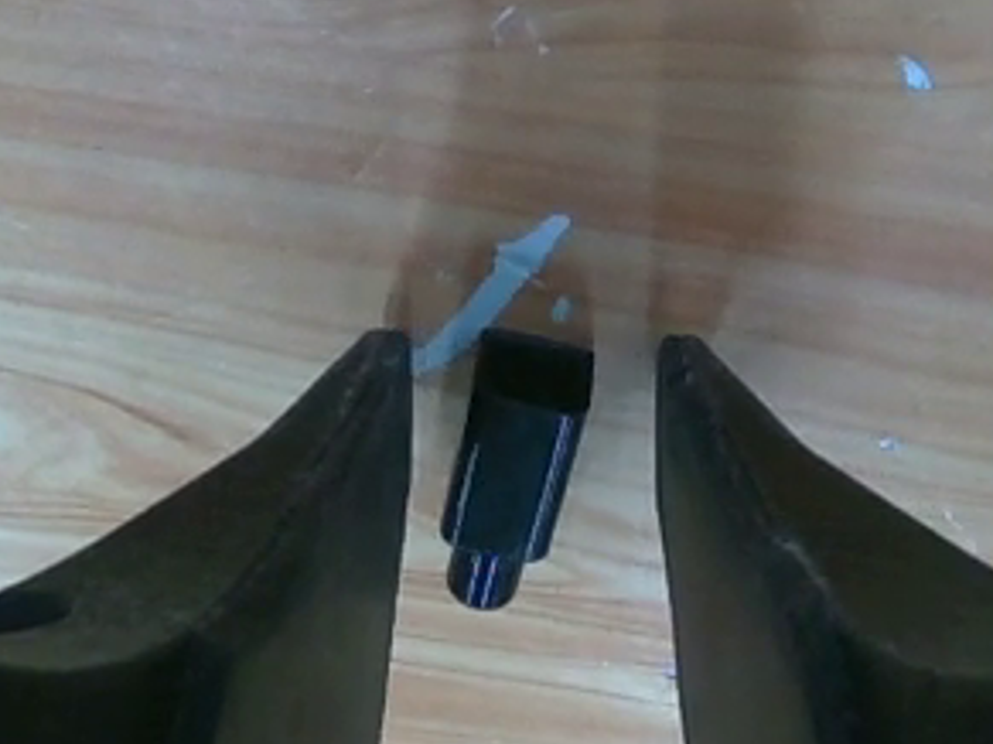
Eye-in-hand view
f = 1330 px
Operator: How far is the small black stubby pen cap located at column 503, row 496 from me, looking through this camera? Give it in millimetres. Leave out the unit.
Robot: 148
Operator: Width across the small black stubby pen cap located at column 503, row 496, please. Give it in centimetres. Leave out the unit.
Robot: 1.2
